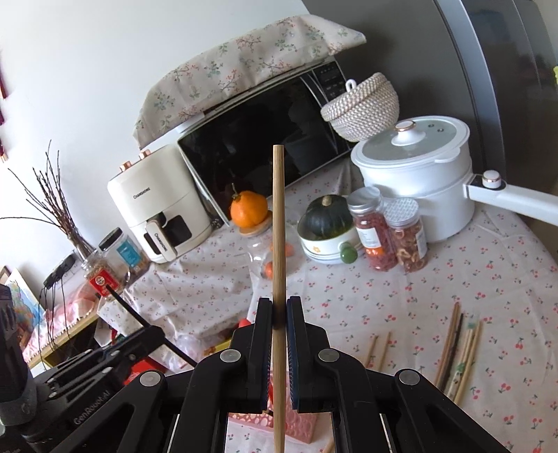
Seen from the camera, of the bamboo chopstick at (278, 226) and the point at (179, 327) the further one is the point at (179, 327).
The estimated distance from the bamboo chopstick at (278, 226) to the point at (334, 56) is 27.7 inches.
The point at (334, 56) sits 23.8 inches from the camera.
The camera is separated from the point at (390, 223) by 14.8 inches.
